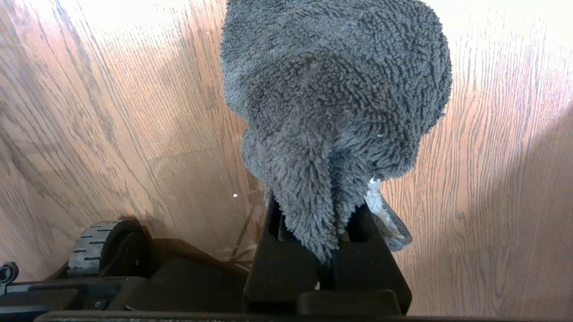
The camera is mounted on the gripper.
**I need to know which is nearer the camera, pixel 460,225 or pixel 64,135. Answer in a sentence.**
Pretty sure it's pixel 64,135.

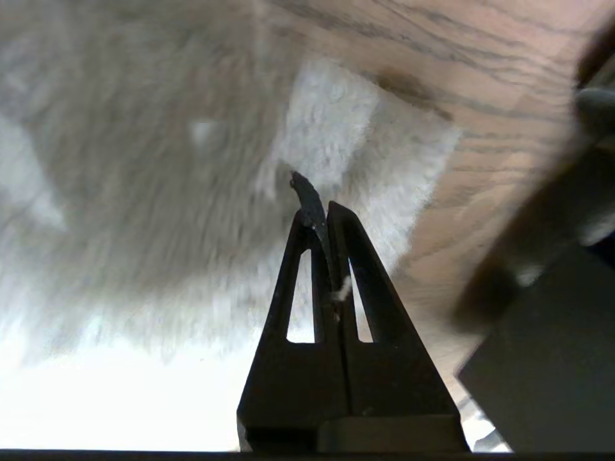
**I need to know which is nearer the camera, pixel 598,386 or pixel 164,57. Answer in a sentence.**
Pretty sure it's pixel 164,57.

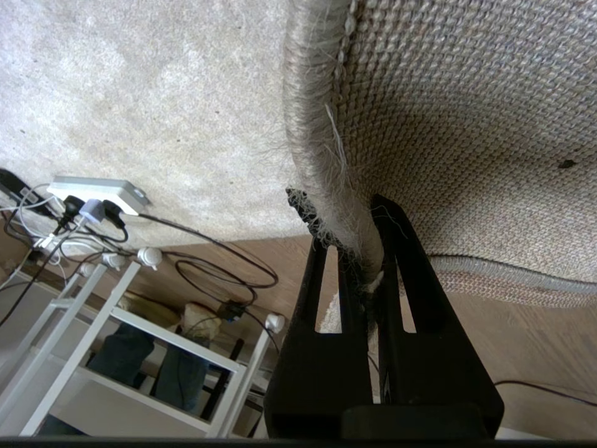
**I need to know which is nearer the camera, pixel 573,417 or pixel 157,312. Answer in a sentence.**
Pretty sure it's pixel 573,417.

